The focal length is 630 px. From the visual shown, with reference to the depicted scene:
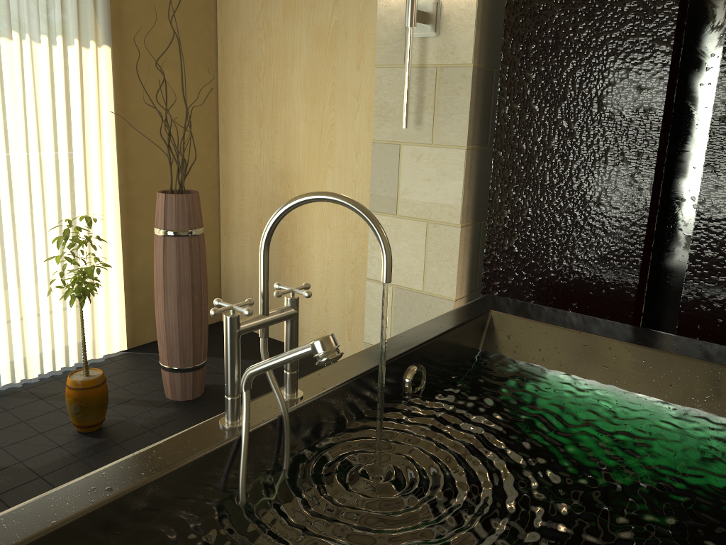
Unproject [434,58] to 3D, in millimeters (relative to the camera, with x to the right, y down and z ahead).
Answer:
(280, -804, 2475)

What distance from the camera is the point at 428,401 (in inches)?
63.9

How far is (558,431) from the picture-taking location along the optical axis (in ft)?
4.92

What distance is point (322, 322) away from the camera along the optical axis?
353 cm

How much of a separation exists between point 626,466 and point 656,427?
228 millimetres

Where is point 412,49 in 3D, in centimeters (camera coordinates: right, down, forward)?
(19, -82, 242)

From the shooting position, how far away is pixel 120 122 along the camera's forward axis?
3.28 metres

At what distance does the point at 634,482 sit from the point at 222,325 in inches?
121

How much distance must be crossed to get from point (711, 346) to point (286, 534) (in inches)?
52.1

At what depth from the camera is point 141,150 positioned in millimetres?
3405

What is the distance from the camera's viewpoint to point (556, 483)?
1280 millimetres

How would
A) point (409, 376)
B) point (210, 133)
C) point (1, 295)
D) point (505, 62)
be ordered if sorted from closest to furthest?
1. point (409, 376)
2. point (505, 62)
3. point (1, 295)
4. point (210, 133)

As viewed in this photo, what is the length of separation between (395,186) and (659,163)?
1034 millimetres

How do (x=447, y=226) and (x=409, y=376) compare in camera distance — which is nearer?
(x=409, y=376)

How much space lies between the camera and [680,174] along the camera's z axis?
2285mm

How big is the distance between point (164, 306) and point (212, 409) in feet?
1.71

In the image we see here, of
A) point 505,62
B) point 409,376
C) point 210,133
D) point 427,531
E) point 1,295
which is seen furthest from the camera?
point 210,133

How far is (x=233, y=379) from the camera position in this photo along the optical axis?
3.95ft

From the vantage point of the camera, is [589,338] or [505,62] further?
[505,62]

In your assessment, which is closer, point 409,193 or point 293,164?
point 409,193

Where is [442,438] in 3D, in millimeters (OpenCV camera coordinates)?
(183, 401, 1439)

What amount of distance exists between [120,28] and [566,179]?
235 cm

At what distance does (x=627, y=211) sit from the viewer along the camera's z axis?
7.03 feet
